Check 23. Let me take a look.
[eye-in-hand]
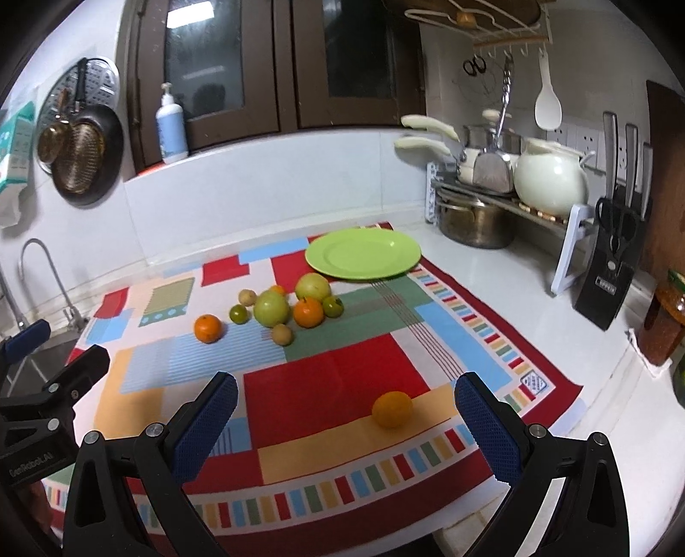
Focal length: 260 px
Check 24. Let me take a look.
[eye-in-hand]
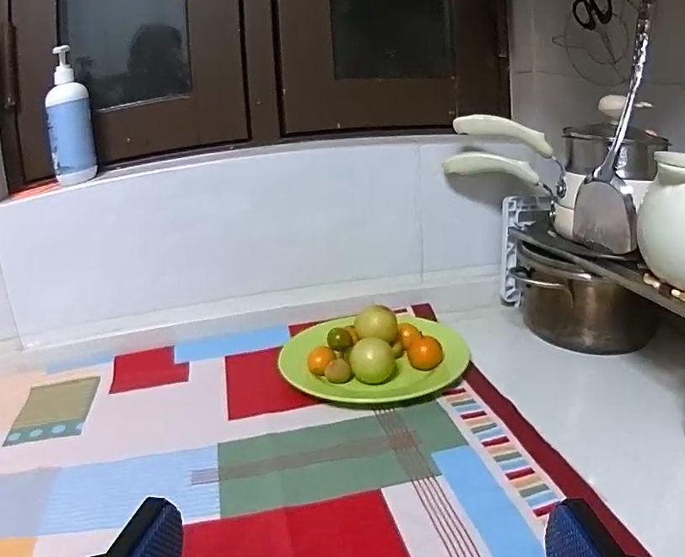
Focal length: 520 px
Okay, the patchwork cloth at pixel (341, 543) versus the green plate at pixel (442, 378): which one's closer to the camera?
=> The patchwork cloth is nearer the lens.
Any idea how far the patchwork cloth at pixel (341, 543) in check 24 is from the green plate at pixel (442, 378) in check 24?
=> That's roughly 236 mm.
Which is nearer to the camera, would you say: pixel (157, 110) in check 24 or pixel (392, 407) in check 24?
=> The nearer one is pixel (392, 407) in check 24.
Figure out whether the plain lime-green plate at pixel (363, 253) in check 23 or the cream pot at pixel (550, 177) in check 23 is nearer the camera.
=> The cream pot, it seems.
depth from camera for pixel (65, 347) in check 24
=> The depth is 644 mm.
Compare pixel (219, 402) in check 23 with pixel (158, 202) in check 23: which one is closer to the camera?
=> Pixel (219, 402) in check 23, I think.
